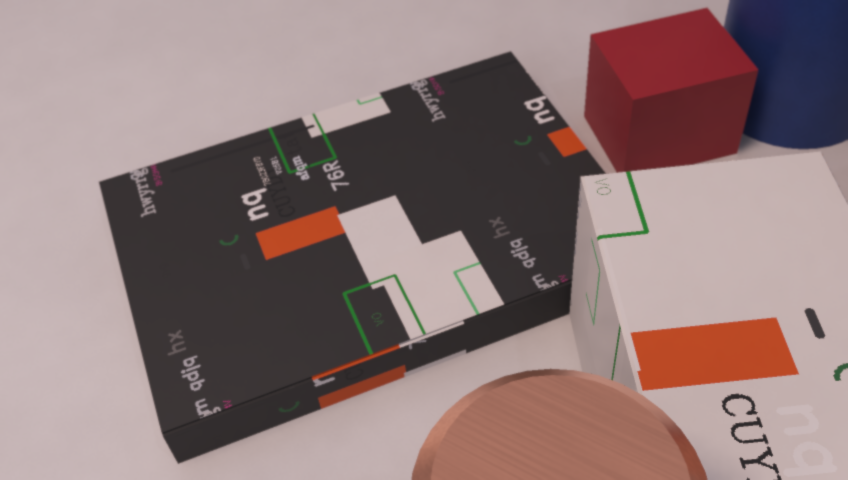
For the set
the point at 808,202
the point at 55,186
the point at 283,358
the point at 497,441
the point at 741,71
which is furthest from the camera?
the point at 55,186

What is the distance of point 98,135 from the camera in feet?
1.428

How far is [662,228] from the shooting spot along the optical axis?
0.278 metres

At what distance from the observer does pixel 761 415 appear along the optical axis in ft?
0.774

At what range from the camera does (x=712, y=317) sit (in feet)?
0.841

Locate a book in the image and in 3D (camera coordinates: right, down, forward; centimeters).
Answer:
[346,249], at (-2.9, 0.4, 35.4)

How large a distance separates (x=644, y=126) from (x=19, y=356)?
255mm

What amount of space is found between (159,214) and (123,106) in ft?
0.327

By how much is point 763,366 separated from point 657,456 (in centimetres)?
9.2

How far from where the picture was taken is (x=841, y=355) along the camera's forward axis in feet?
0.806

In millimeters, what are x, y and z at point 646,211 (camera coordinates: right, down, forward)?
(66, -9, 283)

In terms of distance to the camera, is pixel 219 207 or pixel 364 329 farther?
pixel 219 207

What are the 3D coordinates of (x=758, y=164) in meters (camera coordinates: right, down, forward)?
(0.103, -0.023, 0.292)

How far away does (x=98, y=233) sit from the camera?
0.395 meters

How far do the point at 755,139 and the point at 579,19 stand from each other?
4.41 inches

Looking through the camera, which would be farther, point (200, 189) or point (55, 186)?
point (55, 186)

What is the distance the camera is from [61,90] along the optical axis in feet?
1.505

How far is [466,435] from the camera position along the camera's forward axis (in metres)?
0.171
